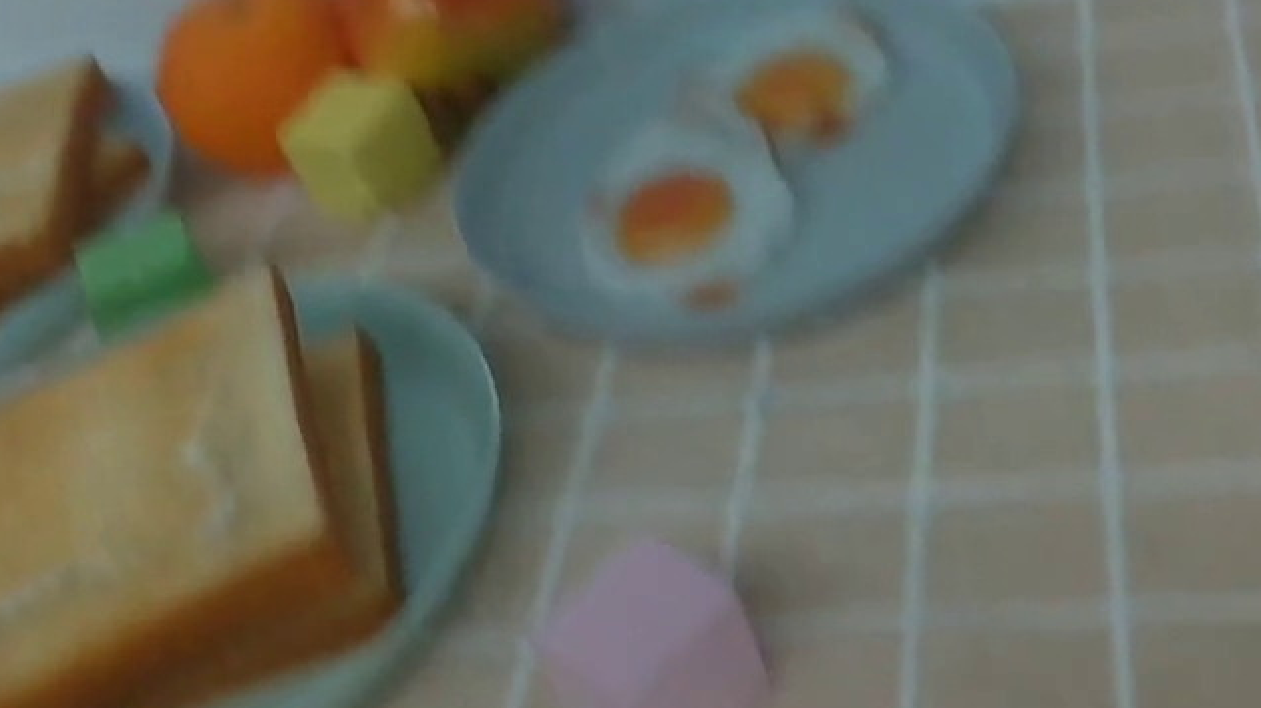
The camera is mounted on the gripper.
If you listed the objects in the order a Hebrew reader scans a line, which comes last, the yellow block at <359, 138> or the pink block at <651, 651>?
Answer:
the yellow block
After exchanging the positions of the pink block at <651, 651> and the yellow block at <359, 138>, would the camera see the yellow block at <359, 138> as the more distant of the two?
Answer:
no
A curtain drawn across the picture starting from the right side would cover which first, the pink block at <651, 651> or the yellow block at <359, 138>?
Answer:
the pink block
